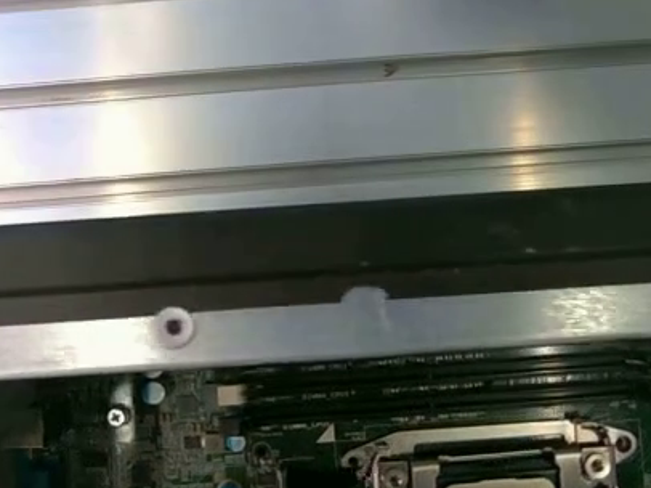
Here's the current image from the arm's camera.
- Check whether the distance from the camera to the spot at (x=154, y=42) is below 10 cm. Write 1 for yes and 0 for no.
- 0
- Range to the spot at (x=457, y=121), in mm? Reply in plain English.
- The depth of the spot at (x=457, y=121) is 264 mm.
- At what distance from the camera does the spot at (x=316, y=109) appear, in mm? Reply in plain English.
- The range from the camera to the spot at (x=316, y=109) is 259 mm.
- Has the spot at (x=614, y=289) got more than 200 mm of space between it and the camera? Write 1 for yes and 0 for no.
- 0
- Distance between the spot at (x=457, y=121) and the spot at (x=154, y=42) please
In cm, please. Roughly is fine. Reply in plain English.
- The straight-line distance between the spot at (x=457, y=121) and the spot at (x=154, y=42) is 13 cm.
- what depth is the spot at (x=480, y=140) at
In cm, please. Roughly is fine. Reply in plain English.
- Looking through the camera, the spot at (x=480, y=140) is about 26 cm away.
